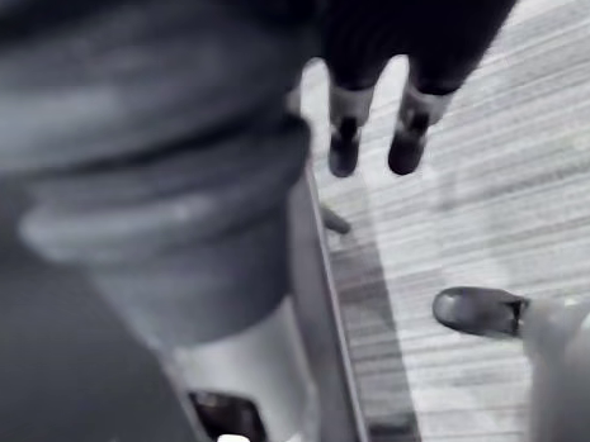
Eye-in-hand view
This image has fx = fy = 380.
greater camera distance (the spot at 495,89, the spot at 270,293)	The spot at 495,89
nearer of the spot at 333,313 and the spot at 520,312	The spot at 333,313
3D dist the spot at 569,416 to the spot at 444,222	46 centimeters
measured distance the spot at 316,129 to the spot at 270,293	65 centimeters
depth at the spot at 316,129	69 centimeters
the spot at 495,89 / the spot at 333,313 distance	42 centimeters
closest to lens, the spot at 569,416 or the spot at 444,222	The spot at 569,416
